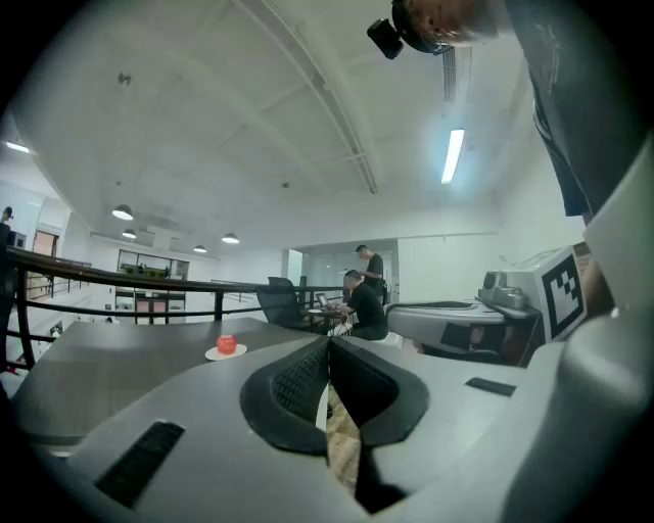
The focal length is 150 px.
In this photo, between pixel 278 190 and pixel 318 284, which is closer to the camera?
pixel 278 190

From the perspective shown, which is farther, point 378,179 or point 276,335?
point 378,179

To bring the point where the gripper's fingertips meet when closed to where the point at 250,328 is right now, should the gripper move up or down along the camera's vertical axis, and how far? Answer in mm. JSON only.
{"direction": "down", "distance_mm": 393}

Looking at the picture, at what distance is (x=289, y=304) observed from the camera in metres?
1.559

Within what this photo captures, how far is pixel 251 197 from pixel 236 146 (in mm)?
1841

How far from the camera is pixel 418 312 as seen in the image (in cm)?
11.7

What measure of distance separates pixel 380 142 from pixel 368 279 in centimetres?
249.1

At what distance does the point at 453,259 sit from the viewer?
9.143 feet

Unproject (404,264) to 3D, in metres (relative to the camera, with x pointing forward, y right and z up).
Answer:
(3.206, 1.686, -0.089)

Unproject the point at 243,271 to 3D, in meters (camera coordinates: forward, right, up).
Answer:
(5.298, -3.123, -0.416)

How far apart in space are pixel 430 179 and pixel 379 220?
1649mm

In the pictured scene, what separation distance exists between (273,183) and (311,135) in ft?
5.802

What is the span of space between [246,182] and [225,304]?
4752 mm

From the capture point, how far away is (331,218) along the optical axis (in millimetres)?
4076

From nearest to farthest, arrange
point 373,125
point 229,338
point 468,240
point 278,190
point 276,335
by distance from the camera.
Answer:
point 229,338 < point 276,335 < point 373,125 < point 468,240 < point 278,190

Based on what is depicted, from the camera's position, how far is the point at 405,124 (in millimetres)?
1871

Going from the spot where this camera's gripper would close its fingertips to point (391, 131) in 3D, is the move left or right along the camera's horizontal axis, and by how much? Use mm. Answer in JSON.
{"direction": "right", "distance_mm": 1084}

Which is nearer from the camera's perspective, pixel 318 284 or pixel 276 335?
pixel 276 335

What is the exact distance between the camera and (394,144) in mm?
2335

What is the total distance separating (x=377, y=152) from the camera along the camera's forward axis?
256.3 cm

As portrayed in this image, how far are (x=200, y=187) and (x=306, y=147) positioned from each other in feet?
10.210

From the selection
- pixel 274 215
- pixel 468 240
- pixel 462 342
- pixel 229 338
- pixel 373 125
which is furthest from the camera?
pixel 274 215

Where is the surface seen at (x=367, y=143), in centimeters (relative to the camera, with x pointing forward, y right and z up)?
(221.1, 66.9, 198.4)

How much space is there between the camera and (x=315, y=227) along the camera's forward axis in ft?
13.872

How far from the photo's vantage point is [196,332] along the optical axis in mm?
653

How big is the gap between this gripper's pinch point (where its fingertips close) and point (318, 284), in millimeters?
5187

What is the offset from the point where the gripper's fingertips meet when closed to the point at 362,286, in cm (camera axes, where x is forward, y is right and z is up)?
(172.1, 40.9, -27.0)
